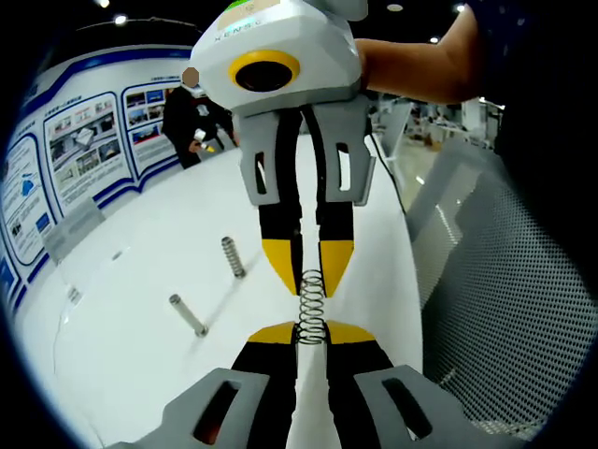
### From this vantage point, how far off is the spot at (447,187)? A rough figure will do. Answer in a sentence.
The camera sees the spot at (447,187) at a depth of 24cm.

### What's the length of the vector from the spot at (150,253) to the spot at (320,353)? A rough figure will do. Answer in a sentence.
The distance separating the spot at (150,253) and the spot at (320,353) is roughly 37cm.

### How far does the camera sit from the spot at (150,253)? A rough figure will do. Answer in a sentence.
The spot at (150,253) sits 31cm from the camera.

